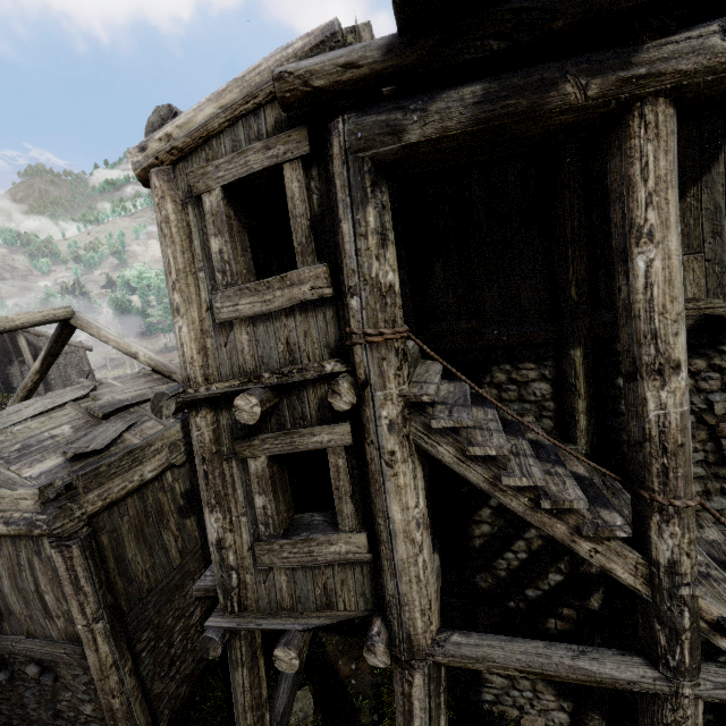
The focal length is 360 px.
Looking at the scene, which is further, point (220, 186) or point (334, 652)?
point (334, 652)

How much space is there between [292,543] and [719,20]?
560cm

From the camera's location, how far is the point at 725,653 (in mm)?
5117

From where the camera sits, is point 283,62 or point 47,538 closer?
point 283,62

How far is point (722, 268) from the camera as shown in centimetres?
444

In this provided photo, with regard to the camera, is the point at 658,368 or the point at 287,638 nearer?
the point at 658,368

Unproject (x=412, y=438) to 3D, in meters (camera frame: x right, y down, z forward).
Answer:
(0.48, 0.73, 3.51)

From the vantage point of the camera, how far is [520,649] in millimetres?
3549

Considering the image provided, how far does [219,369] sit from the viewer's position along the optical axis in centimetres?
404

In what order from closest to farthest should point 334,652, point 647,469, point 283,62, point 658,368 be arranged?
point 658,368 → point 647,469 → point 283,62 → point 334,652

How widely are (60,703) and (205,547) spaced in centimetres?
332

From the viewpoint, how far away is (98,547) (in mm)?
6578

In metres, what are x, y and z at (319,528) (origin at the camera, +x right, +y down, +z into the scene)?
(-0.50, 1.89, 4.15)

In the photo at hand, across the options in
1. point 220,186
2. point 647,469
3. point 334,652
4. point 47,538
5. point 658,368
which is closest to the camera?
point 658,368

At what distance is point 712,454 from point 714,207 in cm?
314

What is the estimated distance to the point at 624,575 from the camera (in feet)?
10.5

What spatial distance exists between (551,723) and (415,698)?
13.5 feet

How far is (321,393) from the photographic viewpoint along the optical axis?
3834 mm

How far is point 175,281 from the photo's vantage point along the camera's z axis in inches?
154

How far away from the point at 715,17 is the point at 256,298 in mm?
4766

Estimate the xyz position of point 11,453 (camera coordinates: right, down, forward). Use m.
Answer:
(-6.27, 1.61, 6.48)

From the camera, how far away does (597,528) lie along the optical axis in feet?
10.2

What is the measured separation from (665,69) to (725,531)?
18.2 feet
